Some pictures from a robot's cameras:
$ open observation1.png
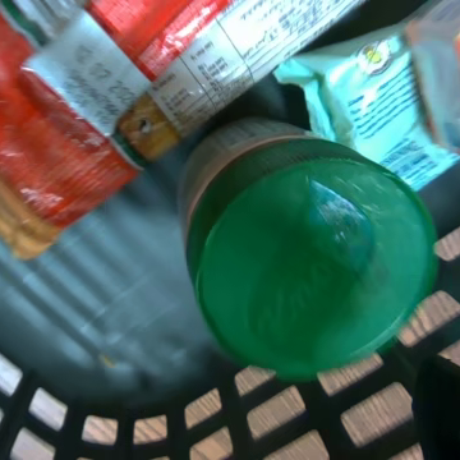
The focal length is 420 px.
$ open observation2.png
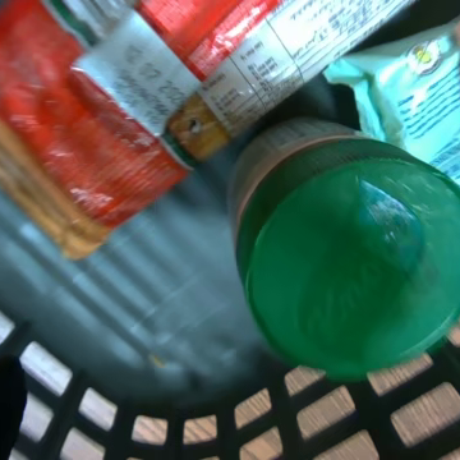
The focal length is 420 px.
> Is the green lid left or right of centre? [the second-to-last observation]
Right.
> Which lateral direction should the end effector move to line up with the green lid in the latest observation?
Right.
